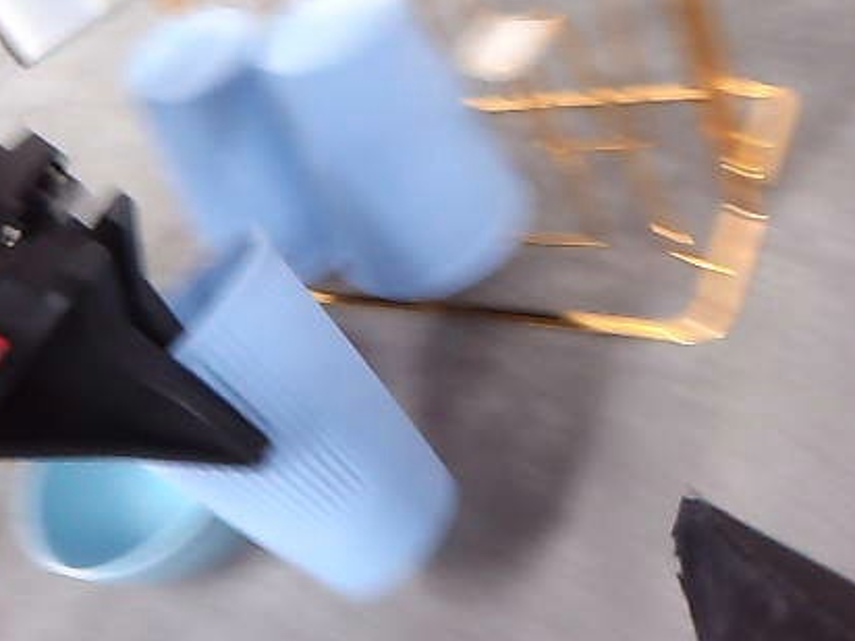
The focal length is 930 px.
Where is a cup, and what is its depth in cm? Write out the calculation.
Position in the image: (426, 200)
Opposite edges: (319, 180), (463, 90)
Span in pixels = sqrt((463 - 319)**2 + (180 - 90)**2) = 170 px
Physical span ~ 6.3 cm
Depth = focal length * physical span / span in pixels = 930 * 6.3 / 170 = 34.5 cm
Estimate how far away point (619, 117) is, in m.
0.435
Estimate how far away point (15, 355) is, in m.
0.222
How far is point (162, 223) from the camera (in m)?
0.584
